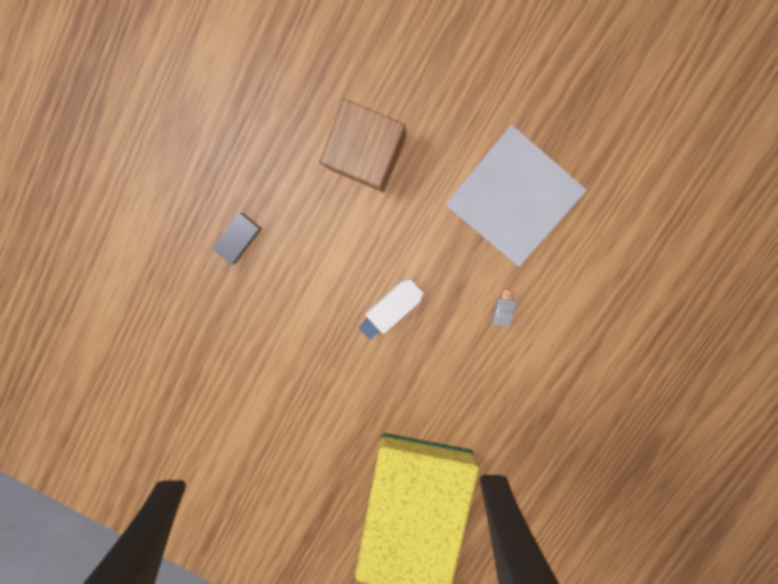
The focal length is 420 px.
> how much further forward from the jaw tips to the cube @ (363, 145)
0.204 m.
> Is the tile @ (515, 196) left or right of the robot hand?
Right.
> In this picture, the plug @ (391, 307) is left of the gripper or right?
Right.
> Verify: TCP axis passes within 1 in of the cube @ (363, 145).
No.
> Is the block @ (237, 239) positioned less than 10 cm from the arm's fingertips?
No.
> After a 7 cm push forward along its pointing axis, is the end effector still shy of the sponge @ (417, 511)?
Yes.
